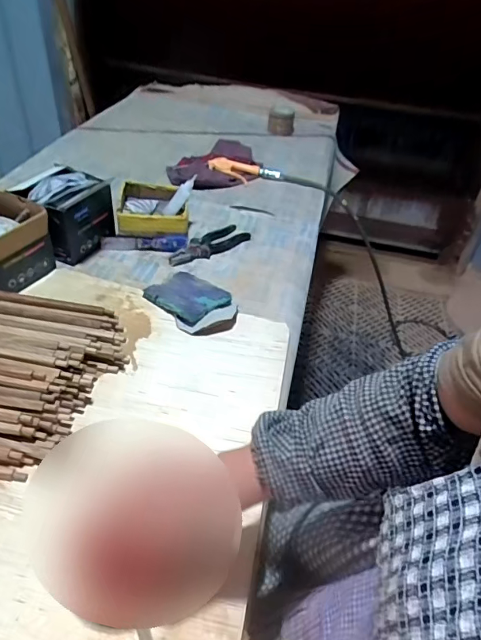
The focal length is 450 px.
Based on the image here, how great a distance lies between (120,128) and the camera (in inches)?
49.40

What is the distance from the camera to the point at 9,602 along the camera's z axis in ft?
1.408

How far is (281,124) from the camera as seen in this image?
1.327 meters

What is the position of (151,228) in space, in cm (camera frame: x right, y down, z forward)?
(-17.1, -17.6, 87.0)

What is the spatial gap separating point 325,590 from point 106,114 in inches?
49.07

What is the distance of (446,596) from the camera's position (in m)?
0.186

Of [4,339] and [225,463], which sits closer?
[225,463]

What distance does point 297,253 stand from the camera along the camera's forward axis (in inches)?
35.32

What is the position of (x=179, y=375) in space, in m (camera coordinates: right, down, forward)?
(-0.088, 0.080, 0.651)

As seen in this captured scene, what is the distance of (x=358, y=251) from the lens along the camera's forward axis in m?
2.132

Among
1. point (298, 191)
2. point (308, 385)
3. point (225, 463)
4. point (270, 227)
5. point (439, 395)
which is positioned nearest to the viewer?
point (439, 395)

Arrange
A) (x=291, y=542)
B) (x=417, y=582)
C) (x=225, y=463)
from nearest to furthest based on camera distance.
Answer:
(x=417, y=582), (x=225, y=463), (x=291, y=542)

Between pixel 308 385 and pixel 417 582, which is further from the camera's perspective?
pixel 308 385

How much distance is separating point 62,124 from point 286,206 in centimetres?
153.9

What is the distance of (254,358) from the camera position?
68.6 cm

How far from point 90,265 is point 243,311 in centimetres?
29.9

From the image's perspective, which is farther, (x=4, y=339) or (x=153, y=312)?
(x=153, y=312)

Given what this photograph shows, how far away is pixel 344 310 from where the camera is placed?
6.007 ft

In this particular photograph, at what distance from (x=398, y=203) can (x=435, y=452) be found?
167.8cm

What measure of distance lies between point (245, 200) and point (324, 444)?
0.781 metres

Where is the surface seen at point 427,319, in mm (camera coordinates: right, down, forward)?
(751, -1, 1810)

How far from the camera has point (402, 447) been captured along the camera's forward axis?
348 mm

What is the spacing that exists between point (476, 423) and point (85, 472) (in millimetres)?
346
